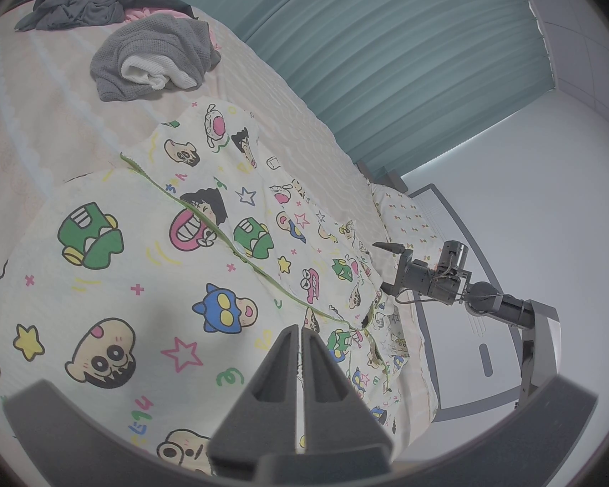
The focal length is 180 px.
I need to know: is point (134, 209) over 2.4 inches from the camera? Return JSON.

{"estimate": true}

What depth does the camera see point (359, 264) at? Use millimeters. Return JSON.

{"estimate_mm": 389}

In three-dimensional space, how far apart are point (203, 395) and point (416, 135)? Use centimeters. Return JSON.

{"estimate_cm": 190.0}

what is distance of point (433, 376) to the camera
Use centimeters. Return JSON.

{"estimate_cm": 65.1}

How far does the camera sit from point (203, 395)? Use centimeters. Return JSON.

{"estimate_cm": 9.6}

